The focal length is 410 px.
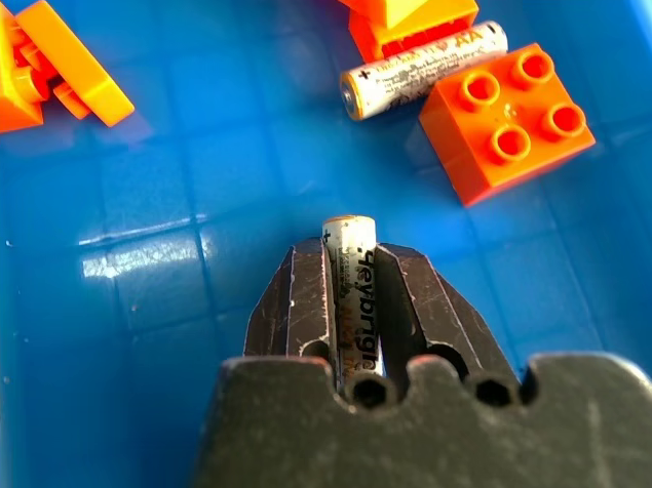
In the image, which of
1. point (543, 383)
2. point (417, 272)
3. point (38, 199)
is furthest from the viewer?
point (38, 199)

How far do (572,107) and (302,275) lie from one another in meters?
0.078

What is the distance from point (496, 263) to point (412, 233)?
0.081 ft

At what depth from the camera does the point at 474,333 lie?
7.0cm

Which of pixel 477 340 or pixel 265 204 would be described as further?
pixel 265 204

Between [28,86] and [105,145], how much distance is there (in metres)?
0.022

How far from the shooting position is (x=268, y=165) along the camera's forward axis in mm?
112

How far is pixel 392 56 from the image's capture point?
0.111 meters

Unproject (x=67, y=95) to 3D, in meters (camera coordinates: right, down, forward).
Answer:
(-0.066, -0.038, 0.101)

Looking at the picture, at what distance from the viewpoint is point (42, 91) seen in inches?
4.13

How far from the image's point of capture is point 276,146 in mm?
114

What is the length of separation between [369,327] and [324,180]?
4.2 centimetres

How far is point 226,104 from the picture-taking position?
4.53 inches

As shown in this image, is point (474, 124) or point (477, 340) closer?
point (477, 340)

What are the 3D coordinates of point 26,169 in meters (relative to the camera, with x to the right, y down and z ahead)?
(-0.081, -0.020, 0.107)

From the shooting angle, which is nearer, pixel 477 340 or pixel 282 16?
pixel 477 340

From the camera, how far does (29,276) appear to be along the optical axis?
0.332ft

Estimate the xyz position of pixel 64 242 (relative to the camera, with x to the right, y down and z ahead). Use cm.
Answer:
(-6.9, 0.0, 10.4)

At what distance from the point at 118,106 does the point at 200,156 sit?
2.5 cm

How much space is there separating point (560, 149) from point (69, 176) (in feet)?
0.419

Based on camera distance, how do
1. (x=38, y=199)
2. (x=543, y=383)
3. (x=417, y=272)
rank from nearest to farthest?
(x=543, y=383) < (x=417, y=272) < (x=38, y=199)

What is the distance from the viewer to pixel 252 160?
0.112 meters

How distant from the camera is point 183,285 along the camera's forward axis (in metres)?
0.104
